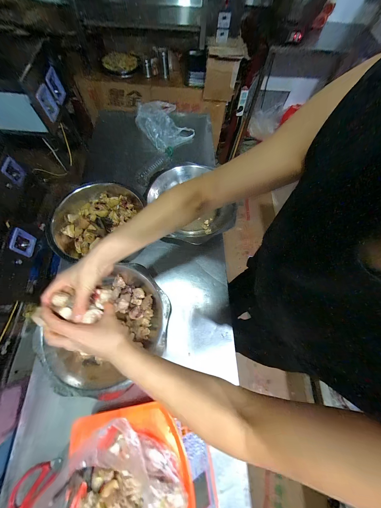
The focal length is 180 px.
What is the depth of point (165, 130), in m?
0.81
